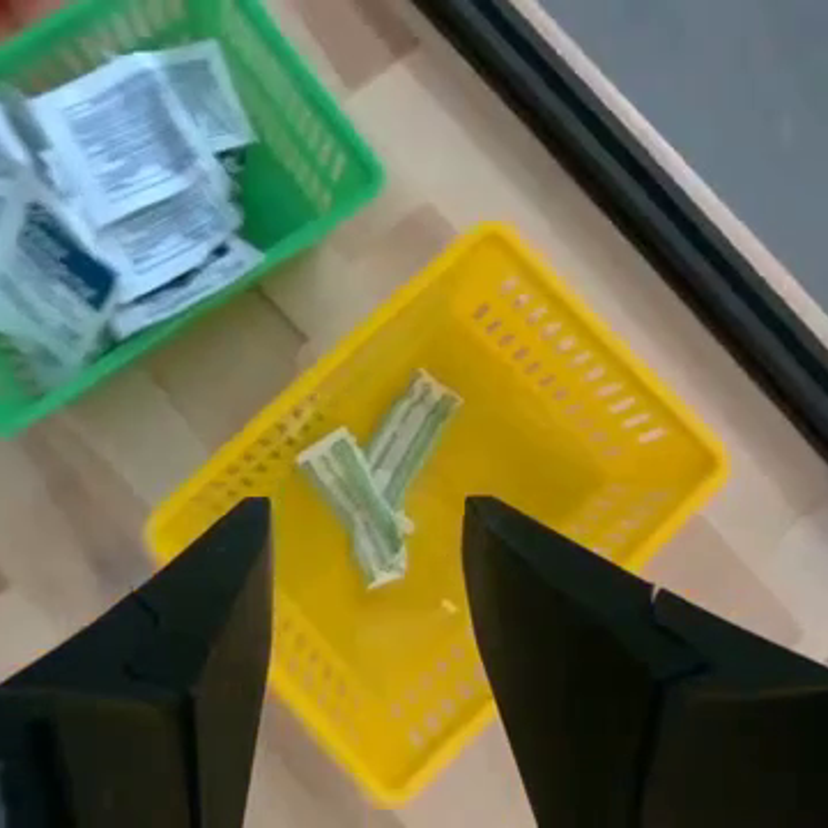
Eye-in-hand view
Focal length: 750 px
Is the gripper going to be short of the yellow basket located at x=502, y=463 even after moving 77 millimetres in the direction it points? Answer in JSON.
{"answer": true}
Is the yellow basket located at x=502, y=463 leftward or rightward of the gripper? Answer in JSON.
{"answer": "right"}
